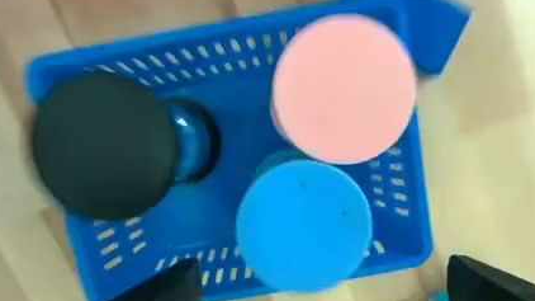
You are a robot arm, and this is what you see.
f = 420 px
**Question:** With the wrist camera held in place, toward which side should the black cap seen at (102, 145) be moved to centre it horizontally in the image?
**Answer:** right

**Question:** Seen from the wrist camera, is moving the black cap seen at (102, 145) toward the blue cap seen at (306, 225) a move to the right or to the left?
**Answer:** right

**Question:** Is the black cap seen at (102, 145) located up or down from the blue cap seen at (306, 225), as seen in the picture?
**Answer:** up

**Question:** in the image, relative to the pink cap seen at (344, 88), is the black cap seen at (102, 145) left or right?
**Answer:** left

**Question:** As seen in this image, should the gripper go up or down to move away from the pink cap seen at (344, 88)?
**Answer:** down

